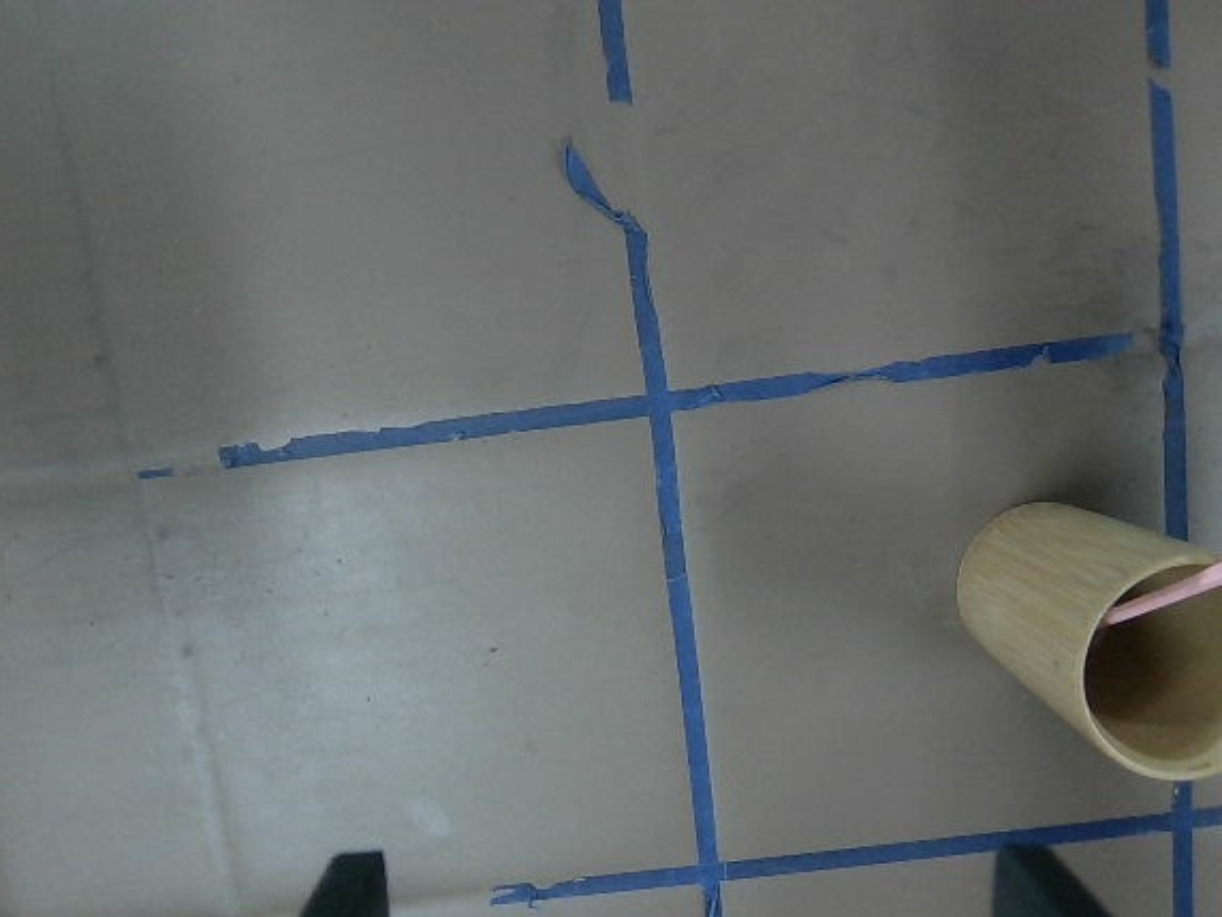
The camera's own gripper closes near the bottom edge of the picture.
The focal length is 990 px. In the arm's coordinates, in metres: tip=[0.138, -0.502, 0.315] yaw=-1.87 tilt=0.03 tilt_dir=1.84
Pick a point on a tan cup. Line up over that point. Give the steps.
Tan cup: at (1178, 689)
Going straight down, the gripper lands at: (655, 562)
Offset right in the image: about 0.210 m
Offset up in the image: about -0.042 m
Image right, in the arm's axes = (cos(yaw), sin(yaw)) = (cos(-1.87), sin(-1.87)) = (-0.295, -0.956)
Image up, in the arm's axes = (-sin(yaw), cos(yaw)) = (0.956, -0.295)
Move = offset right * image right + offset up * image up = 0.210 * (-0.295, -0.956) + (-0.042) * (0.956, -0.295) = (-0.102, -0.188) m
Target = tip + move = (0.138, -0.502) + (-0.102, -0.188) = (0.036, -0.690) m
Length of the move = sqrt((-0.102)^2 + (-0.188)^2) = 0.214 m
Lined up before moving (within 0.02 m)? 0.214 >= 0.02, so no
